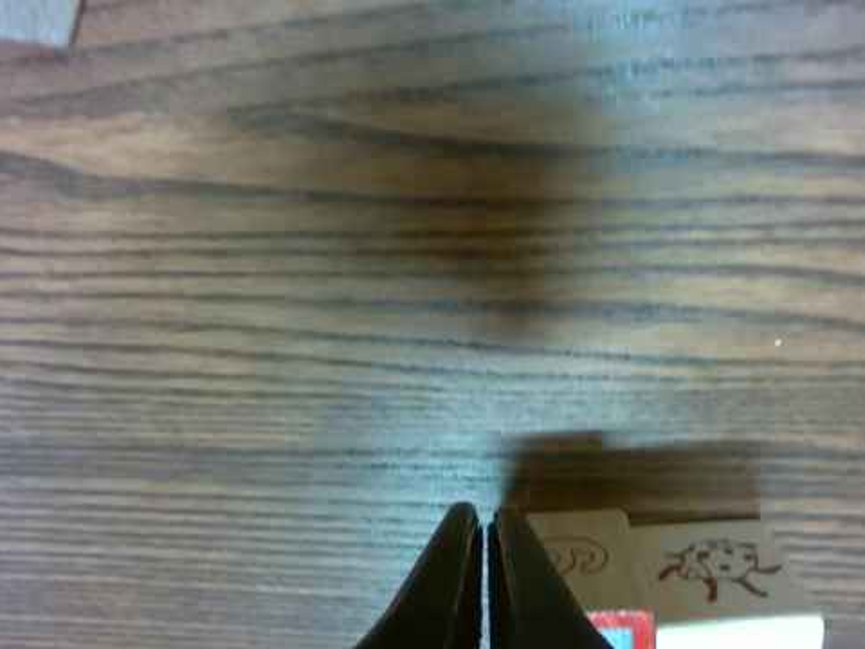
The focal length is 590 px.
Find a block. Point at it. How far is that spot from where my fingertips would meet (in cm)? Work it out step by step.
Where the fingertips would meet: pixel (480, 536), depth ~ 9.5 cm
Block: pixel (728, 595), depth ~ 11.1 cm
Ahead = object depth - fingertip depth = 11.1 - 9.5 = 1.6 cm
Right of the fingertips ~ 4.8 cm
Down from the fingertips ~ 1.8 cm
Total distance = sqrt(ahead**2 + right**2 + down**2) = sqrt(1.6**2 + 4.8**2 + 1.8**2) = 5.4 cm
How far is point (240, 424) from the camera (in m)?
0.133
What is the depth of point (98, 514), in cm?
14.4
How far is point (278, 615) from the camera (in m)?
0.150
